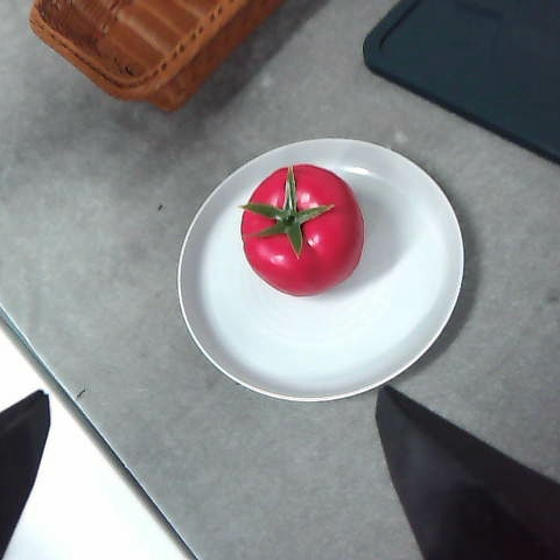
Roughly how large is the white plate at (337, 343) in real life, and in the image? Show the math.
True size ≈ 18.5 cm
Endpoints: (179, 269), (462, 269)
Size in the image = 462 - 179 = 283 px
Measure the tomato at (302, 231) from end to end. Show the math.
True size ≈ 7.9 cm
Endpoints: (302, 165), (302, 295)
Size in the image = 295 - 165 = 130 px
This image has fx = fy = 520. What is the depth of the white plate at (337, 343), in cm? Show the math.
Depth = focal length · true size / size in the image = 520 · 18.5 / 283 = 34.0 cm
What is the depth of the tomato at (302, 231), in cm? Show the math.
Depth = focal length · true size / size in the image = 520 · 7.9 / 130 = 31.6 cm
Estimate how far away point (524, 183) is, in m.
0.332
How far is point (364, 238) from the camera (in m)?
0.322
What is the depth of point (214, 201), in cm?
39.2
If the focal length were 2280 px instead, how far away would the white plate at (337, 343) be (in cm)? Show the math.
Depth = focal length · true size / size in the image = 2280 · 18.5 / 283 = 149.0 cm
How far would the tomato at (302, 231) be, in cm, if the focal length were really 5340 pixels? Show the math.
Depth = focal length · true size / size in the image = 5340 · 7.9 / 130 = 324.5 cm
